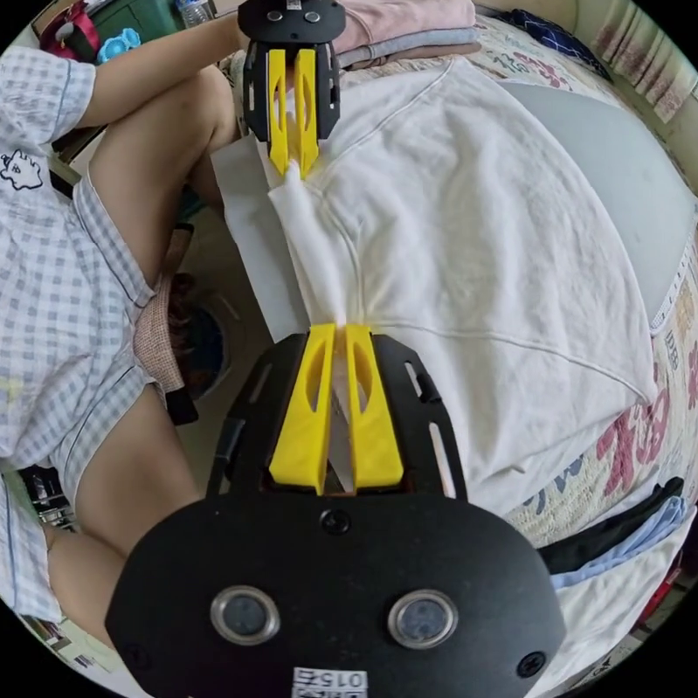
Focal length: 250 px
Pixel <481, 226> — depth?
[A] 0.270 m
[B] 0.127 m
[A]
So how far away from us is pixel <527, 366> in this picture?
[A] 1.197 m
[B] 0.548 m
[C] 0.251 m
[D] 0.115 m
[C]
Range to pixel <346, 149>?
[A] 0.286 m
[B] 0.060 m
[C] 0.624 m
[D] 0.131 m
[A]
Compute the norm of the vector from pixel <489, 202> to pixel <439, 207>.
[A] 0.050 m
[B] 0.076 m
[B]
